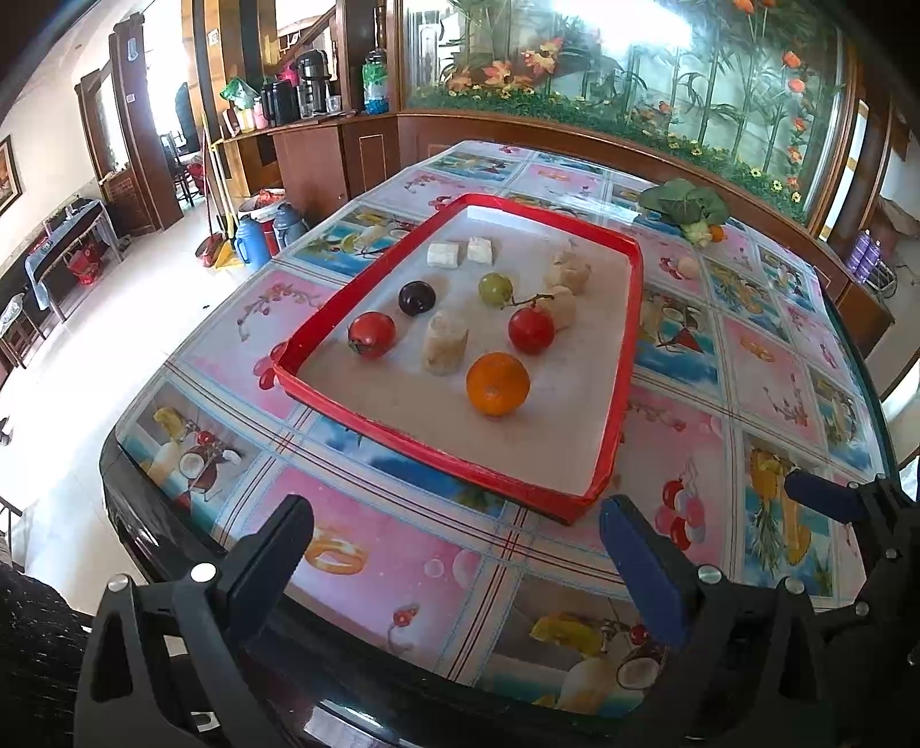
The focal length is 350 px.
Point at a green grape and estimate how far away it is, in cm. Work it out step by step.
Position in the image: (495, 289)
Opposite edges: (478, 290), (513, 290)
Size in pixels = 513 - 478 = 35 px
Real size ≈ 2.7 cm
Distance from the camera = focal length × real size / size in pixels = 350 × 2.7 / 35 = 27.0 cm
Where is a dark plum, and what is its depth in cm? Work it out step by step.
Position in the image: (417, 298)
Opposite edges: (398, 305), (434, 290)
Size in pixels = √((434 - 398)² + (305 - 290)²) = 39 px
Real size ≈ 2.8 cm
Distance from the camera = focal length × real size / size in pixels = 350 × 2.8 / 39 = 25.1 cm
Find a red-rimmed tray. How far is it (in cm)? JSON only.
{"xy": [627, 368], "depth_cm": 20.2}
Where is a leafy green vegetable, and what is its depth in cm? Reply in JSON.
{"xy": [684, 204], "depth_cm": 36.4}
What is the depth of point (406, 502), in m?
0.178
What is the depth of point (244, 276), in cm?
160.1
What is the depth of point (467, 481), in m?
0.176
